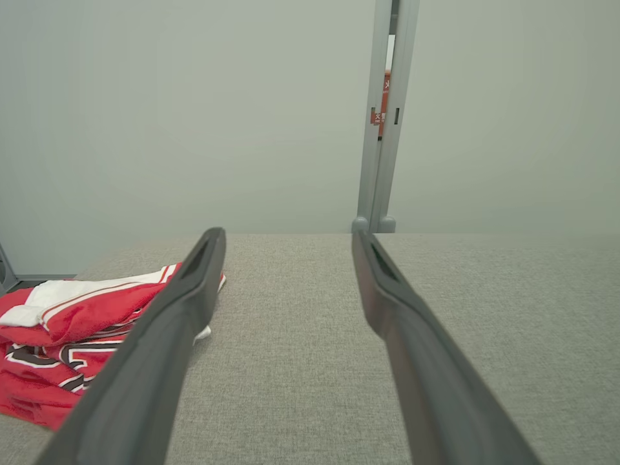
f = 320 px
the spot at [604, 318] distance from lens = 310 mm
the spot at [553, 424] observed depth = 220 mm
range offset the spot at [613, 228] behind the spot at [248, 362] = 620 mm
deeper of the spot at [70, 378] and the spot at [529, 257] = the spot at [529, 257]
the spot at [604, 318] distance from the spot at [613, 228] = 768 mm
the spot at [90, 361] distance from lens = 213 mm
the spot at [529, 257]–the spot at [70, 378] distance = 489 mm
